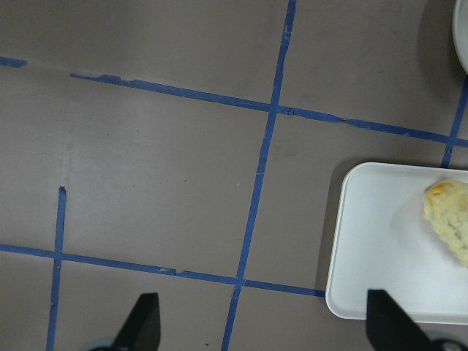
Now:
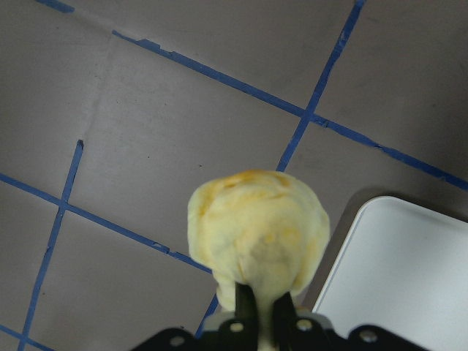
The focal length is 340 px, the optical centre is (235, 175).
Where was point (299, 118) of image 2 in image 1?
[267, 113]
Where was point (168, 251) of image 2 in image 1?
[175, 273]
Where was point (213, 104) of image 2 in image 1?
[184, 120]
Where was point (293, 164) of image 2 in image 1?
[272, 157]
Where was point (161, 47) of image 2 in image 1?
[122, 78]
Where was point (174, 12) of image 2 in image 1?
[126, 42]
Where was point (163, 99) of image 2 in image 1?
[135, 127]
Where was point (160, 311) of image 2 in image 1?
[181, 335]
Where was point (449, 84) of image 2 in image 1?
[388, 50]
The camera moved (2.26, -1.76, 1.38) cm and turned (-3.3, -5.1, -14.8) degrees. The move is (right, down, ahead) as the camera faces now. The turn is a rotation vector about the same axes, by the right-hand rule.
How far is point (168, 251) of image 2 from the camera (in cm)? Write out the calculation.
Same point in image 1: (175, 273)
Lens distortion: small
Corrected for the turn = (175, 273) rotated by (3.3, 5.1, 14.8) degrees = (186, 237)
Parallax in x = 186 − 168 = 18 px
Pixels from centre = 186 − 235 = -49 px
Depth = (focal length × move right − pixels from centre × move ahead) ÷ parallax = (340 × 2.26 − (-49) × 1.38) ÷ 18 = (768.4 − (-67.62)) ÷ 18 = 836.02 ÷ 18 = 46.4 cm
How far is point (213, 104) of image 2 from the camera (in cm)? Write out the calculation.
Same point in image 1: (184, 120)
Lens distortion: small
Corrected for the turn = (184, 120) rotated by (3.3, 5.1, 14.8) degrees = (232, 93)
Parallax in x = 232 − 213 = 19 px
Pixels from centre = 232 − 235 = -3 px
Depth = (focal length × move right − pixels from centre × move ahead) ÷ parallax = (340 × 2.26 − (-3) × 1.38) ÷ 19 = (768.4 − (-4.14)) ÷ 19 = 772.54 ÷ 19 = 40.7 cm
